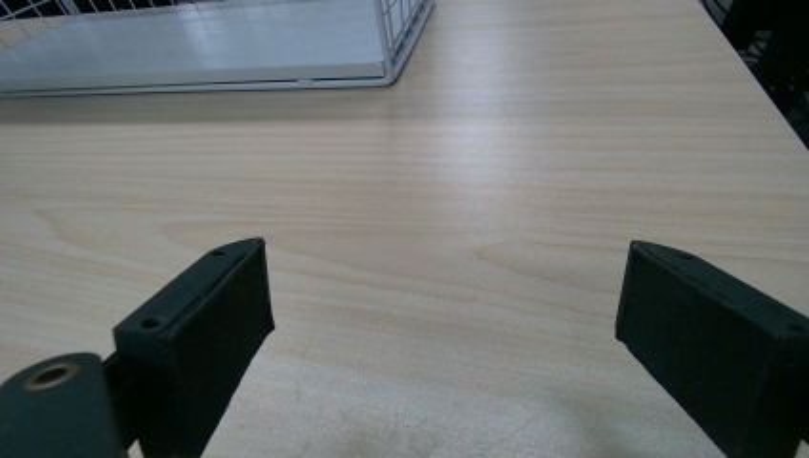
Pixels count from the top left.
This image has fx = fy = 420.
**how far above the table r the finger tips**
1.6 in.

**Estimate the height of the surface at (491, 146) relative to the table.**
0.0 in.

